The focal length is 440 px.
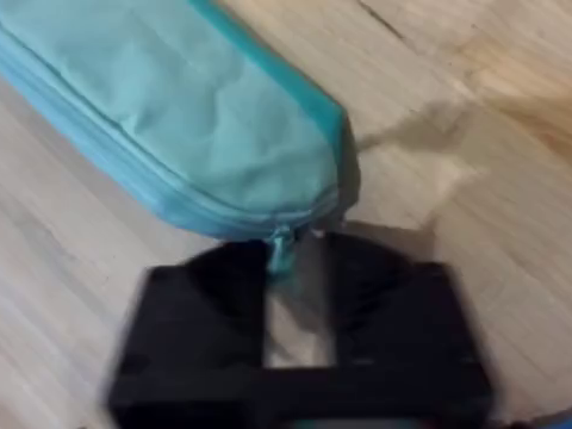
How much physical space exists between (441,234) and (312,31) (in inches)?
4.57

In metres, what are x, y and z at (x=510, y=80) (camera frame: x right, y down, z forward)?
(0.097, -0.058, 0.185)

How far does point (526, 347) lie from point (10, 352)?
34.4cm

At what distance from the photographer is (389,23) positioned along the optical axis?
7.81 inches

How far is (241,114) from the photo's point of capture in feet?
0.560

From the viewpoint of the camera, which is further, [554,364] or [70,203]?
[70,203]

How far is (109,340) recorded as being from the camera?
0.293 metres

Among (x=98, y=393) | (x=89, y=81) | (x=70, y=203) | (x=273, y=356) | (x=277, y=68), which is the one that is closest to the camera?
(x=89, y=81)

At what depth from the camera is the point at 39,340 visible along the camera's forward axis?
0.316m

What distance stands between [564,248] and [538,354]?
0.169 feet

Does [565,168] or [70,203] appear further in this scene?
[70,203]

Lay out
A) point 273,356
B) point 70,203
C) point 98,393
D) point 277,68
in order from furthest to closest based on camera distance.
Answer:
point 98,393 → point 70,203 → point 273,356 → point 277,68

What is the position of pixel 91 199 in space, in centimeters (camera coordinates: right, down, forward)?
(-12.3, -0.9, 27.8)

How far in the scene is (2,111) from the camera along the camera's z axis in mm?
291

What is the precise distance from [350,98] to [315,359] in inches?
5.54

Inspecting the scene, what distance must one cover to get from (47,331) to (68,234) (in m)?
0.078

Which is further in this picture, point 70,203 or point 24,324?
point 24,324

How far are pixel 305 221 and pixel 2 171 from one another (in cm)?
22.9

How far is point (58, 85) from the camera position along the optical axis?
178mm

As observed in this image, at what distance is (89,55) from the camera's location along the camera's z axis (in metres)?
0.182

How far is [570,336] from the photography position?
0.194 m

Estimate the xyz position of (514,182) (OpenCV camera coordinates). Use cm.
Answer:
(10.1, -1.4, 19.2)

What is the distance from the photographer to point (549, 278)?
193 millimetres
